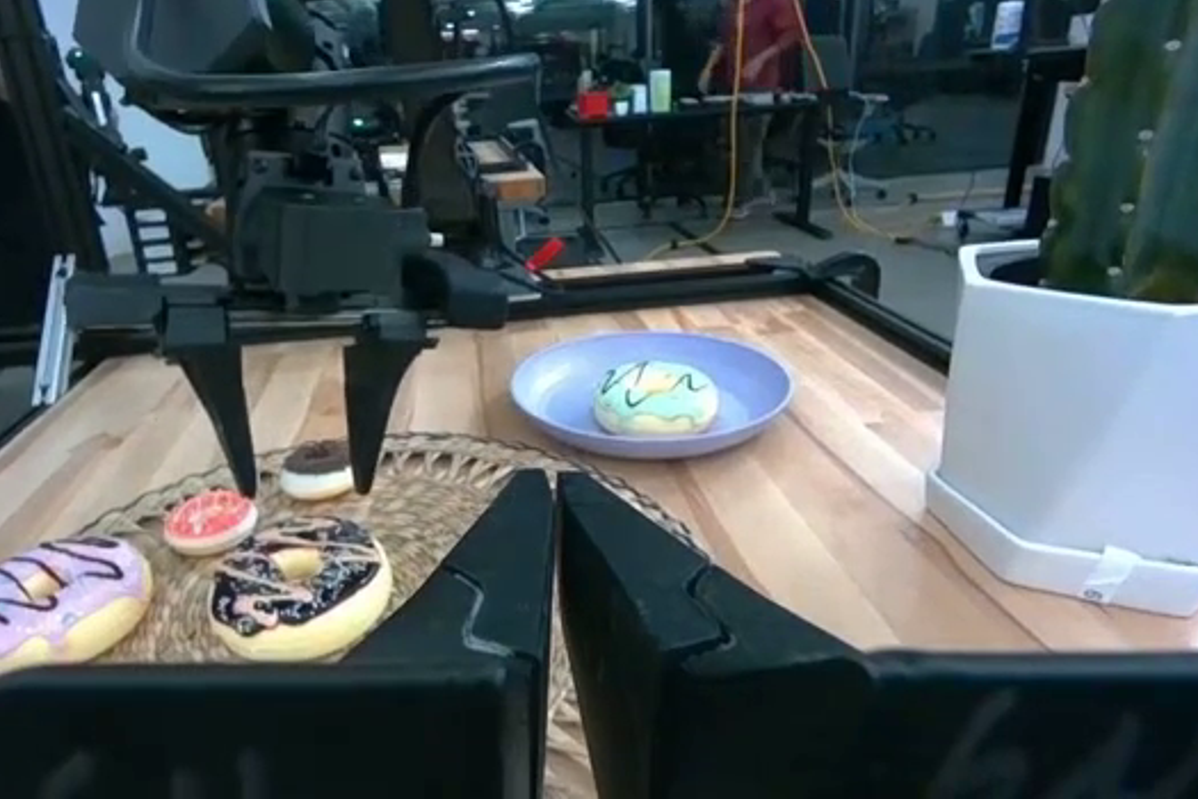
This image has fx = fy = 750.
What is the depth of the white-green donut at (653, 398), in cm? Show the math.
Real size ≈ 7.9 cm
Opposite edges: (596, 398), (717, 398)
Size in pixels = 717 - 596 = 121 px
Depth = focal length · real size / size in pixels = 750 · 7.9 / 121 = 49.0 cm
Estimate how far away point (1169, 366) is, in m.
0.28
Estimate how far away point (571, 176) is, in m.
4.07
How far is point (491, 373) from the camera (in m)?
0.64
